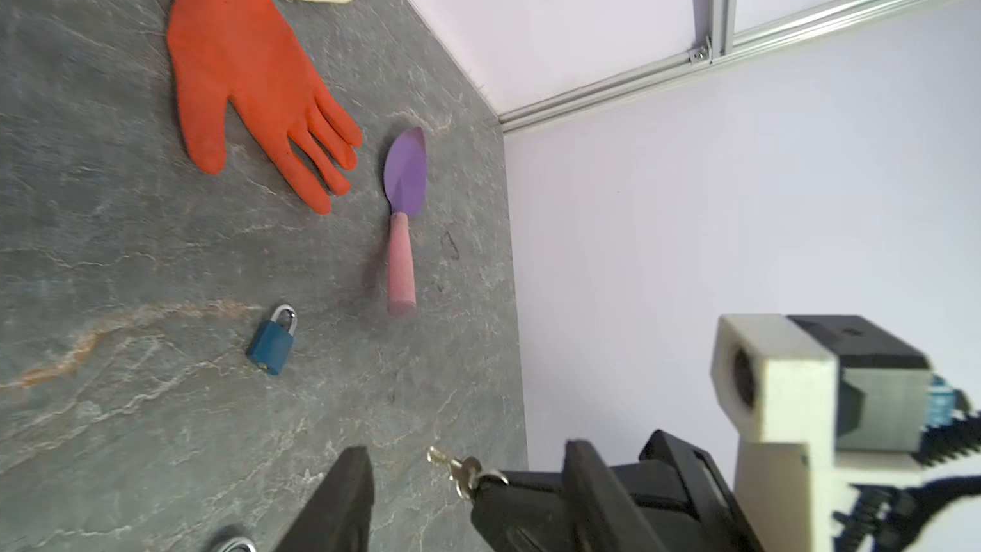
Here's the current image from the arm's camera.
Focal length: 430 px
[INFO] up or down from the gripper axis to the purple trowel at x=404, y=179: down
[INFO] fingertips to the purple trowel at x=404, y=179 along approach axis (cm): 37.9
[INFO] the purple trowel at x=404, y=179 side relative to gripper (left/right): left
